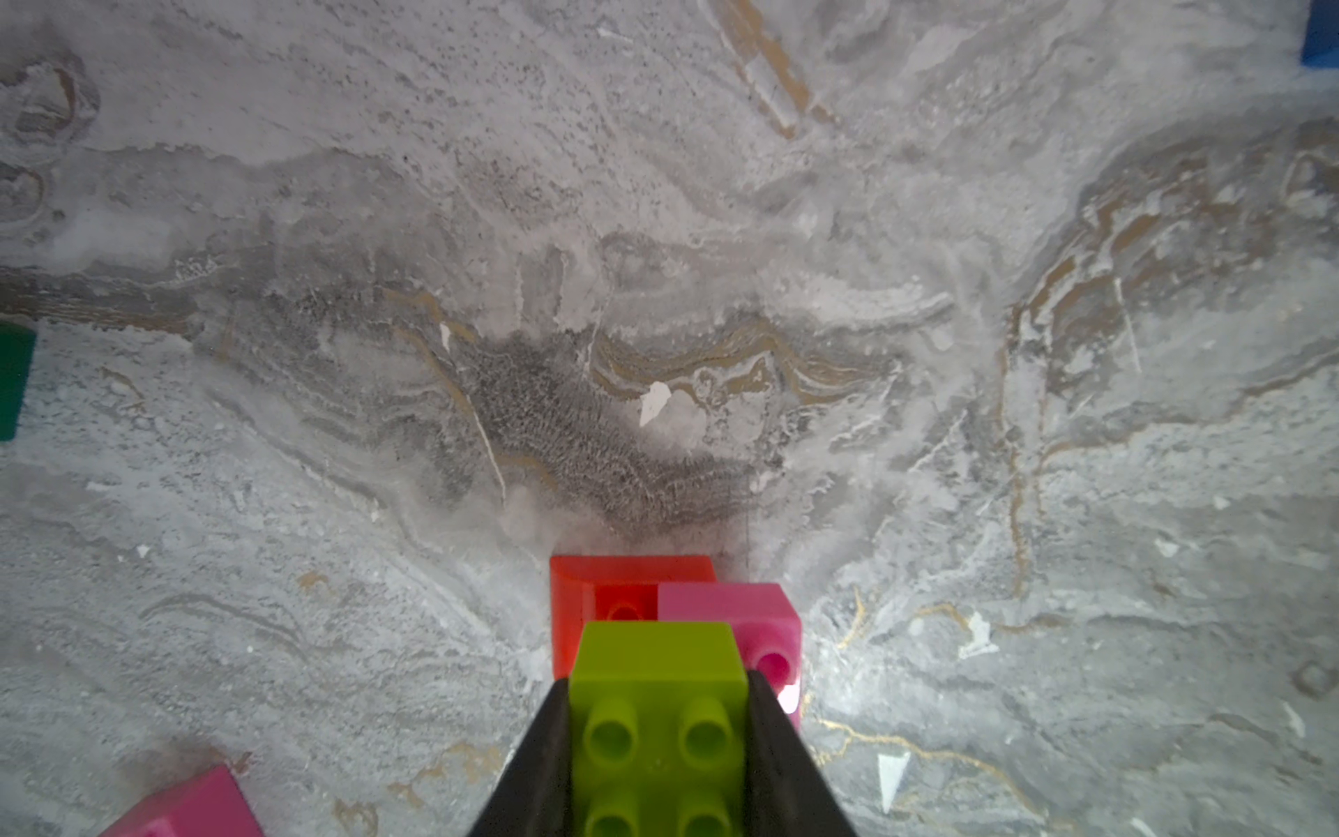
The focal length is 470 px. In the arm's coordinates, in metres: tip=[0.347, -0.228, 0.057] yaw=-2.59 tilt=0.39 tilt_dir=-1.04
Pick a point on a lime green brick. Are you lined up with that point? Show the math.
Lime green brick: pixel (657, 651)
Spot straight below the gripper: (658, 694)
Gap right in the image ≈ -0.001 m
Gap up in the image ≈ 0.016 m
Image right, in the arm's axes = (cos(yaw), sin(yaw)) = (cos(-2.59), sin(-2.59)) = (-0.852, -0.524)
Image up, in the arm's axes = (-sin(yaw), cos(yaw)) = (0.524, -0.852)
Move = gap right × image right + gap up × image up = -0.001 × (-0.852, -0.524) + 0.016 × (0.524, -0.852) = (0.009, -0.013) m
New position = tip + move = (0.347, -0.228) + (0.009, -0.013) = (0.356, -0.241) m
Distance to move = √(0.009² + (-0.013)²) = 0.016 m
Lined up (within 0.02 m)? 0.016 < 0.02, so yes
